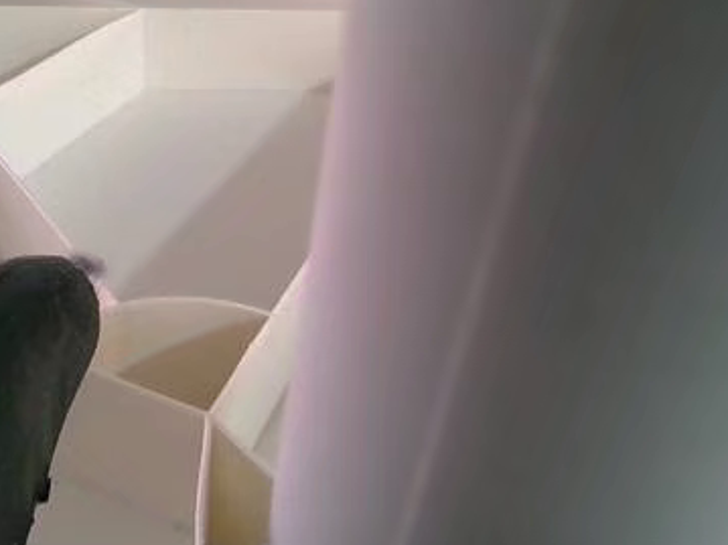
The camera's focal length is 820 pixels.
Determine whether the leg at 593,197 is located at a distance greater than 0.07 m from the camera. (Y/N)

N

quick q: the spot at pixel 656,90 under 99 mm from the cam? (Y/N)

Y

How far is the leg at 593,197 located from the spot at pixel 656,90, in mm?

Roughly 7 mm

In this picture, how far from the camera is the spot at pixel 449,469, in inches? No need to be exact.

Roughly 2 in

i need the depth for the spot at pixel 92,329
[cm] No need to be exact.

Roughly 9 cm

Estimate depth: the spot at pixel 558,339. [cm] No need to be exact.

Roughly 5 cm

